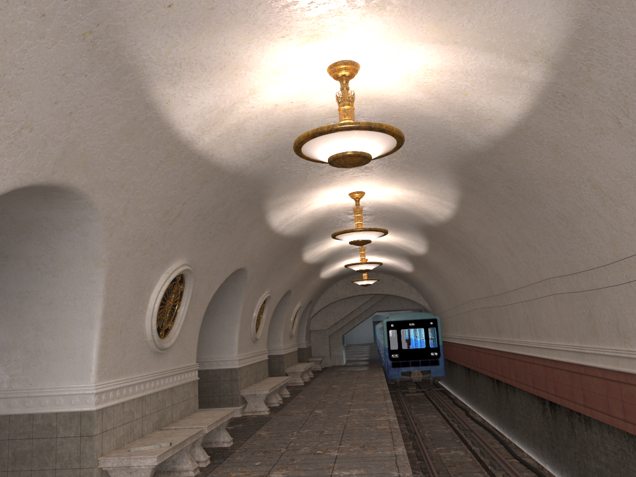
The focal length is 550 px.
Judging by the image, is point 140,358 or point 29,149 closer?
point 29,149

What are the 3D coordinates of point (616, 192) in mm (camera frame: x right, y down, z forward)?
(2758, -422, 5090)

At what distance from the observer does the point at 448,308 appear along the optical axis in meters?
18.4

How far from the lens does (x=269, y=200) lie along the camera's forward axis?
843cm

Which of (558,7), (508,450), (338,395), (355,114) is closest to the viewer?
(558,7)

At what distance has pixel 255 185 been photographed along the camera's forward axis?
7.50 m

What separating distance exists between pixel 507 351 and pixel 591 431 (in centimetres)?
381

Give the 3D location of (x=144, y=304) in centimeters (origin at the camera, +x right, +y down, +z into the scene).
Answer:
(-207, 78, 656)

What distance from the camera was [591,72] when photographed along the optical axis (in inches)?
160

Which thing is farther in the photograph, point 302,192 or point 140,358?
point 302,192

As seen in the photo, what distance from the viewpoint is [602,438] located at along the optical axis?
283 inches

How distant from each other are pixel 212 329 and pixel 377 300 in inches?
580

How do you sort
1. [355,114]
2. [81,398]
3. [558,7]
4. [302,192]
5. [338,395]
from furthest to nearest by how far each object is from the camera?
[338,395] > [302,192] > [355,114] > [81,398] > [558,7]

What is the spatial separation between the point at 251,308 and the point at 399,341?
9.91 meters

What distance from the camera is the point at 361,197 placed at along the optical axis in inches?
386

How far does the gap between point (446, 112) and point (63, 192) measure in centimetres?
384

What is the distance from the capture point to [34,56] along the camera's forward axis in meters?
3.25

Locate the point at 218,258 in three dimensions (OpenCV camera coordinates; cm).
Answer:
(-155, 30, 856)

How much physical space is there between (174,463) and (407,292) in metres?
17.9

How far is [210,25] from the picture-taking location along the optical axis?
3.97 m

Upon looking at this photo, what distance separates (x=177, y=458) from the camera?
6.66 metres

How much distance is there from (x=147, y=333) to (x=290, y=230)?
458 cm

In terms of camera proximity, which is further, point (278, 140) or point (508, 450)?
point (508, 450)
